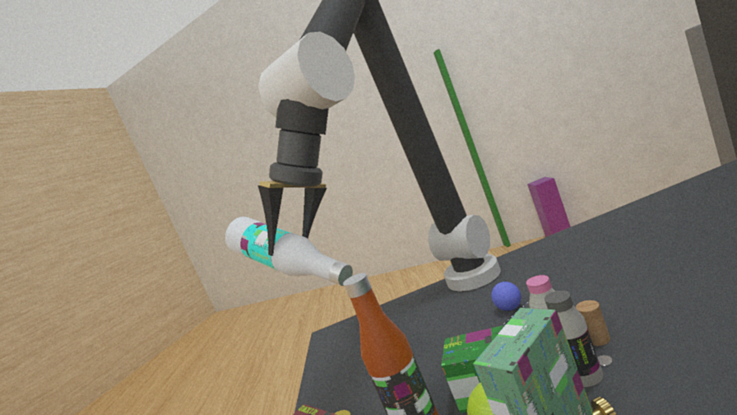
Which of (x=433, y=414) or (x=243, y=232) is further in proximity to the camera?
(x=243, y=232)

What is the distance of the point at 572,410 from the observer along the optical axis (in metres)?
0.36

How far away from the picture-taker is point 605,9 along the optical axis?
7.384 feet

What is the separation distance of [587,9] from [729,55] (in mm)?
1626

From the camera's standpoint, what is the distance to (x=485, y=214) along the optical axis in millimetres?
2861

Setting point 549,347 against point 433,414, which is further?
point 433,414

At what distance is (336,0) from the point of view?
0.67 metres

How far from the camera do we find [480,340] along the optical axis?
0.55 meters

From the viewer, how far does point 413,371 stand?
0.48 m

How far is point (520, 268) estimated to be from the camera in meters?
0.88

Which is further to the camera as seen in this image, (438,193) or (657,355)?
(438,193)

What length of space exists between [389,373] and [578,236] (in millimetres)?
649

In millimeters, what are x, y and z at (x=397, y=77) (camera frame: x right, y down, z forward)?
(59, -260, 810)

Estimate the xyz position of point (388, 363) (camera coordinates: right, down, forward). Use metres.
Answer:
(0.023, 0.182, 0.471)

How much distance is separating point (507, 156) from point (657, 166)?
84.4 centimetres

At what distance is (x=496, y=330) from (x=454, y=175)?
238.6 centimetres

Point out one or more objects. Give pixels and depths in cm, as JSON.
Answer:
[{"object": "cylinder", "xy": [594, 322], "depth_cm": 54.9}, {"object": "ball", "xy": [506, 296], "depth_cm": 71.2}, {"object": "bottle", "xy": [285, 251], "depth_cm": 57.1}]

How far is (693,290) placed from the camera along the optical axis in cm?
58.8
